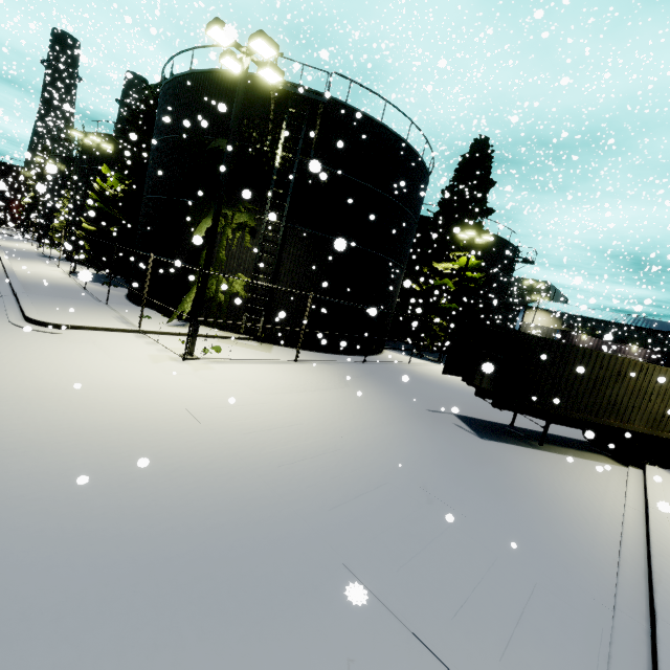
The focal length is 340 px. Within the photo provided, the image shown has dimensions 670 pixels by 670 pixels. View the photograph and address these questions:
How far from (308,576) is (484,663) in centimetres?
214

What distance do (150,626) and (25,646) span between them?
3.13ft

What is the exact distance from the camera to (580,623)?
4582 mm

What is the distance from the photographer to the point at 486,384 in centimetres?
1130

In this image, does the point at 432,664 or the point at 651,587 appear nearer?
the point at 432,664

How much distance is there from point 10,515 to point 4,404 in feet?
11.2

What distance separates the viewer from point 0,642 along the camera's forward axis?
9.41ft

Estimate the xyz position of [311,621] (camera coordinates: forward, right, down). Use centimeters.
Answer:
(370, -26, 316)

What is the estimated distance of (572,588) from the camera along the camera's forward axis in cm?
521

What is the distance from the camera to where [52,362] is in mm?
8805

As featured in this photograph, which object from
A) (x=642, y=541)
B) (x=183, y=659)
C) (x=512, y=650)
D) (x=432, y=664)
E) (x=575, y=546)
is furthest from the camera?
(x=642, y=541)

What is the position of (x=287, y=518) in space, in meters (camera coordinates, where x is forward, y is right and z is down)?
(5.20, -0.74, 2.85)

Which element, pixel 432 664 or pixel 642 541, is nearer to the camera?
pixel 432 664

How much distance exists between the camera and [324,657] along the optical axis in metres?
3.37

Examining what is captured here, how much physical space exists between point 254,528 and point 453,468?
550cm

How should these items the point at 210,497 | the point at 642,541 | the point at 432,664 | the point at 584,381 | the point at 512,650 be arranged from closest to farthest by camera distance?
the point at 432,664 < the point at 512,650 < the point at 210,497 < the point at 642,541 < the point at 584,381

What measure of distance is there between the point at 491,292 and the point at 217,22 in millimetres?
31119

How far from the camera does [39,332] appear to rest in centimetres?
1089

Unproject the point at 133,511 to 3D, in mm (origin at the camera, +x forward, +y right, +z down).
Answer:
(4613, -2775, 2429)

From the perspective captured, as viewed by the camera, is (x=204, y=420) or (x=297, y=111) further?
(x=297, y=111)

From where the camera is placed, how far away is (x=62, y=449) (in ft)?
18.1

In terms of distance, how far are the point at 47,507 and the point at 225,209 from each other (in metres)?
14.5

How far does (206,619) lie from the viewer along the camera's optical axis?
346 centimetres
